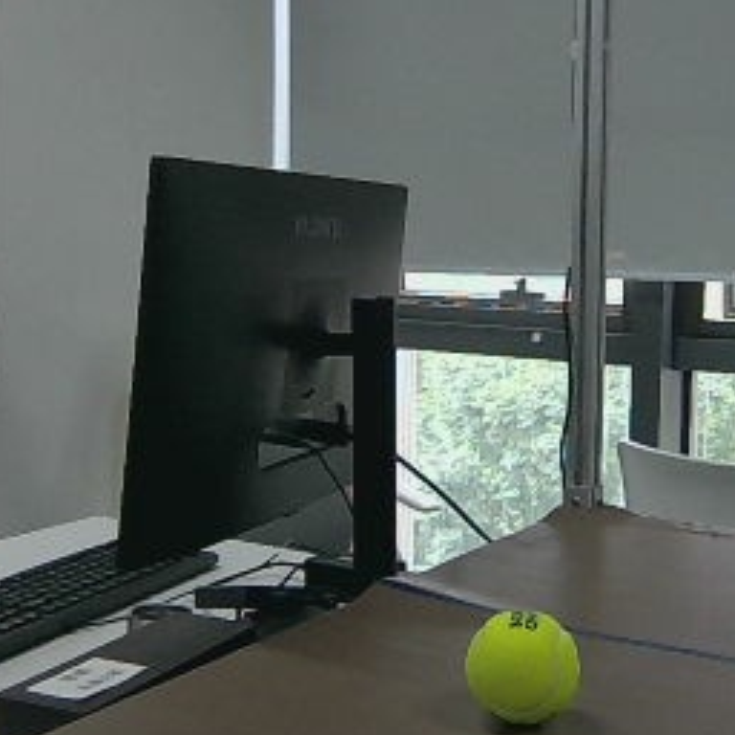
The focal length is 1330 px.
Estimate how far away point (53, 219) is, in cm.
243.1
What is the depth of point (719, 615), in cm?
103.1
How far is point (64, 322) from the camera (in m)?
2.47
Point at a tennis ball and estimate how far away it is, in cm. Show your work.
Location: (521, 656)
Edges: (466, 667), (578, 667)
Span in pixels = 578 - 466 = 112 px
Real span: about 6.7 cm
Distance from the camera = focal length * real span / span in pixels = 1330 * 6.7 / 112 = 79.6 cm
